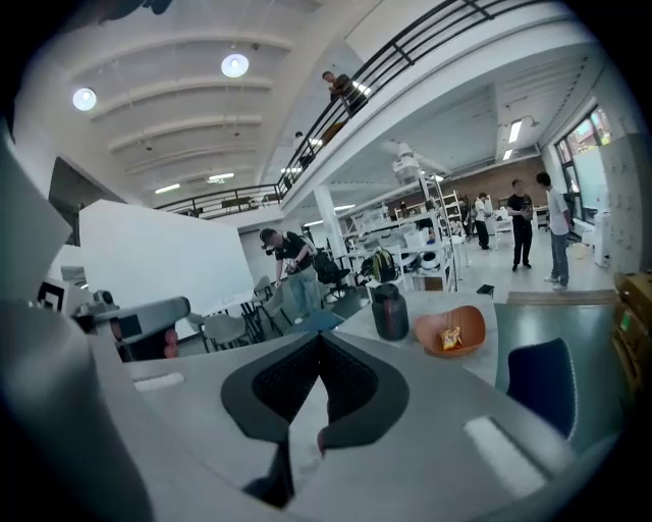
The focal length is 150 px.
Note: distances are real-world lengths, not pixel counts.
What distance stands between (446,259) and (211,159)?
8.020 metres

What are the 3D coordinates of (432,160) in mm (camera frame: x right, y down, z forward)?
(2955, -2629, 3300)

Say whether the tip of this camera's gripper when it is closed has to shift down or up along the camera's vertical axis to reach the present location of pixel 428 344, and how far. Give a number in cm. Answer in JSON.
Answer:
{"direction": "down", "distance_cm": 22.2}

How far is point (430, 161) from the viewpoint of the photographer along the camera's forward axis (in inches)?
131.35

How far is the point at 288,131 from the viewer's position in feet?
15.226

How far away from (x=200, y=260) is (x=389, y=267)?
334.5cm

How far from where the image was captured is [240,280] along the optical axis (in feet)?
9.775

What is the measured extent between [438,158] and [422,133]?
180.9cm

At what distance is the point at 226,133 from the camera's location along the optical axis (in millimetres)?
3935

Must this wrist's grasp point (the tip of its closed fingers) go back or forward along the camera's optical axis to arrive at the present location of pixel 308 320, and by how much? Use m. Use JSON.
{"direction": "forward", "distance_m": 0.652}

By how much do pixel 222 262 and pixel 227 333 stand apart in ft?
6.141

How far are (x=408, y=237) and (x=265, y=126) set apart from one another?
223.01 inches

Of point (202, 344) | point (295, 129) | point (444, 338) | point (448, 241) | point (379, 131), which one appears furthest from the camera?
point (295, 129)

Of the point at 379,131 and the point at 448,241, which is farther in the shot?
the point at 448,241

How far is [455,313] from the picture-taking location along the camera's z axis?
0.442 metres

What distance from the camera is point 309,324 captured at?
745 millimetres

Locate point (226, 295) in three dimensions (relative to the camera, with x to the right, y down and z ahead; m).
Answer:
(-1.992, 0.784, 2.803)

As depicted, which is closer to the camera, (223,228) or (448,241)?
(448,241)

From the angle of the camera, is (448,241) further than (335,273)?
No

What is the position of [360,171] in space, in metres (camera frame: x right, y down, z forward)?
(0.879, -2.084, 3.454)

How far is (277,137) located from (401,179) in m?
4.235

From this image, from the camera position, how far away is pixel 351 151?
6.685 feet

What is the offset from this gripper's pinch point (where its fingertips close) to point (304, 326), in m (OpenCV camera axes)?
(-0.094, 0.297, 0.623)

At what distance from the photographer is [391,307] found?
496mm

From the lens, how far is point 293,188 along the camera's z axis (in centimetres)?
365.8

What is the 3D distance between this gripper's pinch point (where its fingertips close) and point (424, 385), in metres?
0.077

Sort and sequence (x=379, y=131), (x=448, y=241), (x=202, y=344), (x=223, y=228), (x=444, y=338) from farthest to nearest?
(x=223, y=228) > (x=202, y=344) > (x=448, y=241) > (x=379, y=131) > (x=444, y=338)
